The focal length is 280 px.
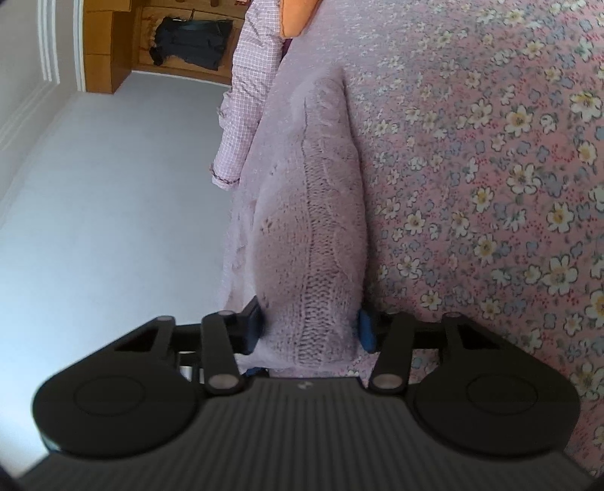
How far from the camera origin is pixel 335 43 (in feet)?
0.950

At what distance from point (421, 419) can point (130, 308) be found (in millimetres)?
2145

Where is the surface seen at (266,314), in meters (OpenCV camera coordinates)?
(-0.019, 0.038, 0.129)

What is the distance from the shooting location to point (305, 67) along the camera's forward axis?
0.407 metres

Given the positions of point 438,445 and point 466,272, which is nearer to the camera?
point 438,445

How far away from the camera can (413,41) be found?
0.144 metres

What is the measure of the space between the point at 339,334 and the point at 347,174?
3.45 inches

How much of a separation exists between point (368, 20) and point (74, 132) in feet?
10.578

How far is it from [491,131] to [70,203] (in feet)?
8.905

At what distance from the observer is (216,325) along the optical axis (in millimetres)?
86

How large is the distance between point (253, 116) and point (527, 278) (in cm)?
87.0

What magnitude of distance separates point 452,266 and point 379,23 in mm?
214

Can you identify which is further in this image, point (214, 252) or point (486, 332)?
point (214, 252)

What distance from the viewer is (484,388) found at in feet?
0.154

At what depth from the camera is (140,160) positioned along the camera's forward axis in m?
2.241

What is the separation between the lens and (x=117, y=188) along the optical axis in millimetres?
2037

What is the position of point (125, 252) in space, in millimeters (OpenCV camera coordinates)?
(-1391, 143, 1843)

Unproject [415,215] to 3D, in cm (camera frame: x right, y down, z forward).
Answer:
(5.5, -0.9, 13.4)

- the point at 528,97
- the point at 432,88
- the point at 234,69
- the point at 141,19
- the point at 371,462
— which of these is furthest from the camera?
the point at 141,19

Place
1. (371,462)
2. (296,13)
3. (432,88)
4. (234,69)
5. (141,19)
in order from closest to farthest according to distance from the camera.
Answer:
(371,462), (432,88), (296,13), (234,69), (141,19)

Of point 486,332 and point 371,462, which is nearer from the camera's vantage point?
point 371,462

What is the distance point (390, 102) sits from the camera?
0.538 ft

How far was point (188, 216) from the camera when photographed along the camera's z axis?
7.196ft
